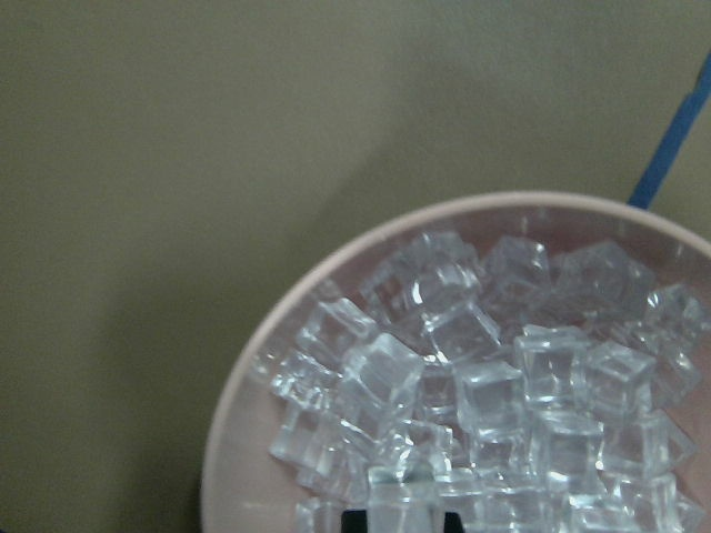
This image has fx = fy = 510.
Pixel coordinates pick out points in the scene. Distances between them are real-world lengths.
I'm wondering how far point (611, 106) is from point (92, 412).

11.6 in

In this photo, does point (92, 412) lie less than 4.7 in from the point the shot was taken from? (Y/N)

N

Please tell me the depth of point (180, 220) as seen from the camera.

9.8 in

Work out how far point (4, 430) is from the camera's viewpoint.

10.3 in

